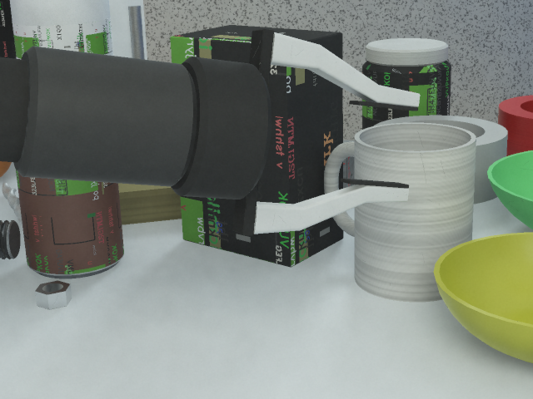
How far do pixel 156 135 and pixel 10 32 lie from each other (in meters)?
0.488

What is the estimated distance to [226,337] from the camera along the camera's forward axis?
1.705 ft

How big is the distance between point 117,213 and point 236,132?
0.212 m

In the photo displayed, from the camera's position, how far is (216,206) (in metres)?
0.641

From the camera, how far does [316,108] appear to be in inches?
23.84

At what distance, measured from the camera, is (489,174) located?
0.657 metres

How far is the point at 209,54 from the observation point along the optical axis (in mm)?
607

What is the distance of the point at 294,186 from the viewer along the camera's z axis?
23.64 inches

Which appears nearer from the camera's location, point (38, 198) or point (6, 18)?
point (38, 198)

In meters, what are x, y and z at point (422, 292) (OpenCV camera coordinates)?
(0.094, 0.056, 0.554)

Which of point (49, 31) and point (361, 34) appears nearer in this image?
point (49, 31)

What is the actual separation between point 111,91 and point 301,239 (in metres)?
0.238

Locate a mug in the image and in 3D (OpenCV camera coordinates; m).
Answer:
[417,224], at (0.089, 0.014, 0.540)

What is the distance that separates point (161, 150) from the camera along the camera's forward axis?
423 mm

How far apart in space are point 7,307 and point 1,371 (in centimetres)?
8.5

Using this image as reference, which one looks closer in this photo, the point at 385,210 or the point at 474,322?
the point at 474,322

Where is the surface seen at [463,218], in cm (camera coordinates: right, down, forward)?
(11.8, 1.1, 55.1)

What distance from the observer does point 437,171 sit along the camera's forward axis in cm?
53.1
